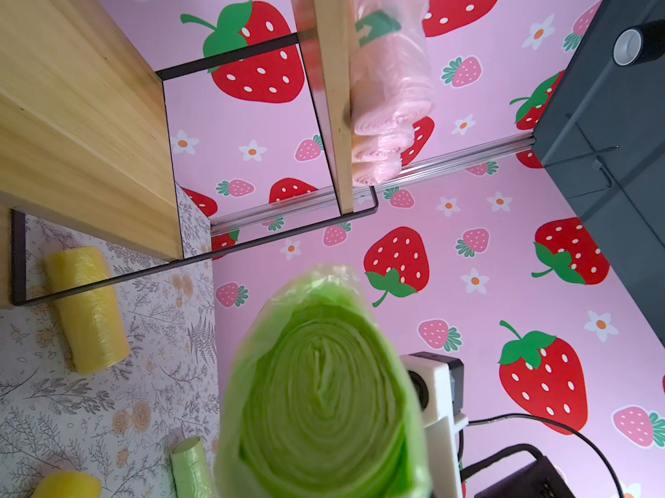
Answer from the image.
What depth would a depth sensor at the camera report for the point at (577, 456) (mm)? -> 580
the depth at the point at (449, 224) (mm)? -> 805
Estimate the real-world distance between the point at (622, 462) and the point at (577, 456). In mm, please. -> 76
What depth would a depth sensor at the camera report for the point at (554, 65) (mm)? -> 689
